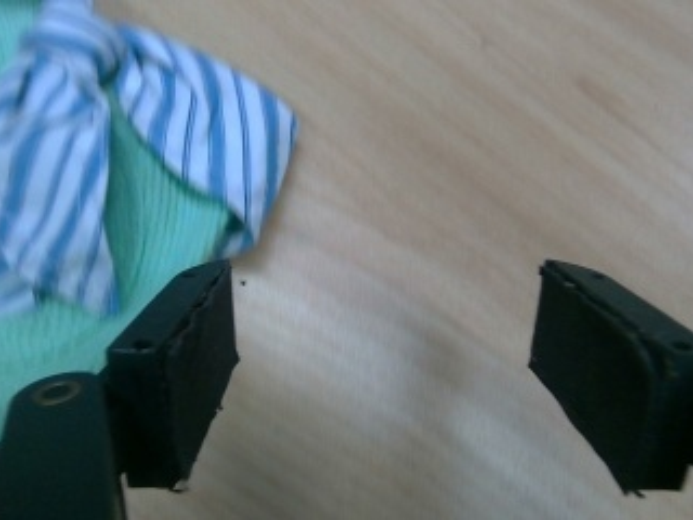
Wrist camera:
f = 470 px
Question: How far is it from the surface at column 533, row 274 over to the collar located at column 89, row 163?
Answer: approximately 5.0 in

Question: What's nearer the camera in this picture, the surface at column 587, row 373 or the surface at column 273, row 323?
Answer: the surface at column 587, row 373

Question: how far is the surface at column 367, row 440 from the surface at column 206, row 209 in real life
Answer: approximately 2.9 in

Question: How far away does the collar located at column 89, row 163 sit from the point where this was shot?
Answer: approximately 4.6 in

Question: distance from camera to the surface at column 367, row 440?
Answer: approximately 4.9 in

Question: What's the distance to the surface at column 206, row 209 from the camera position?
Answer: approximately 5.0 in

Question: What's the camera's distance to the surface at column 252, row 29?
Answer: approximately 6.3 in

